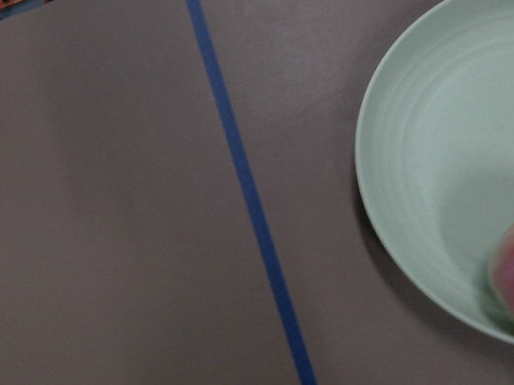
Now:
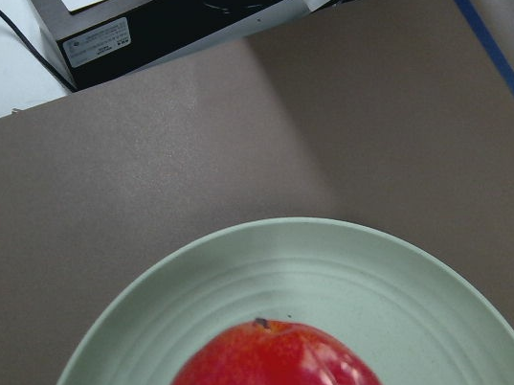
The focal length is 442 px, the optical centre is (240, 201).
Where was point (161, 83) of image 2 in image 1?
out of view
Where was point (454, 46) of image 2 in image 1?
out of view
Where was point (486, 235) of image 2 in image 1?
out of view
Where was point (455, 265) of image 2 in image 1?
out of view
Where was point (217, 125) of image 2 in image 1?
out of view
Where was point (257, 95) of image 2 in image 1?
out of view
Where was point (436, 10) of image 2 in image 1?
out of view
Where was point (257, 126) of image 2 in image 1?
out of view
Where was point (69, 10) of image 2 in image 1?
out of view
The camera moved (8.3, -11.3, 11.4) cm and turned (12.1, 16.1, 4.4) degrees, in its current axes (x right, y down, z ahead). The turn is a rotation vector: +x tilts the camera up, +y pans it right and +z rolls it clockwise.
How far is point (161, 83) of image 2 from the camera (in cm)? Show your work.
In image 1: out of view, so can't triangulate
Depth by eye ≈ 26.8 cm
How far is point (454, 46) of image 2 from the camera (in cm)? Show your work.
In image 1: out of view, so can't triangulate
Depth by eye ≈ 29.7 cm
